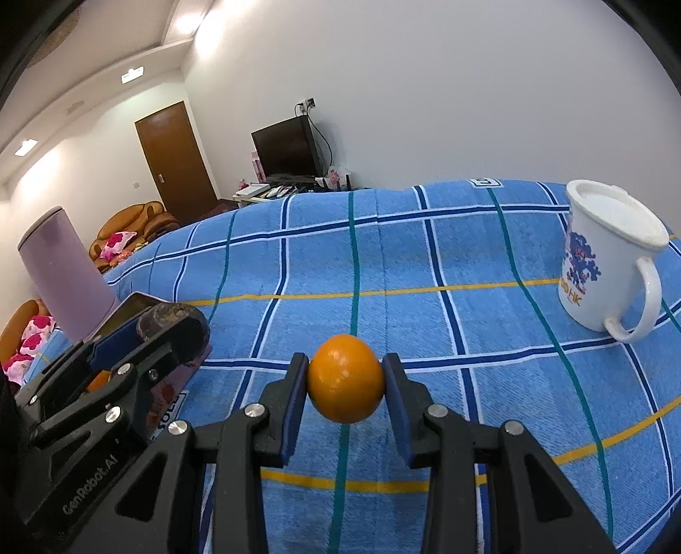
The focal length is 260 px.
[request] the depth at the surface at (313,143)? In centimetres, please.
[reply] 146.3
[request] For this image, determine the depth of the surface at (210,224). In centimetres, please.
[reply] 31.8
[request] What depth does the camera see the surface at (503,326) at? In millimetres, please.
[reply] 169
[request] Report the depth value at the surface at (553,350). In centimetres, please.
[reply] 13.8
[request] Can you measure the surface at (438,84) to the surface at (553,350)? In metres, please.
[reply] 1.202
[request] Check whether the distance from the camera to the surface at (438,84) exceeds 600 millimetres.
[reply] yes
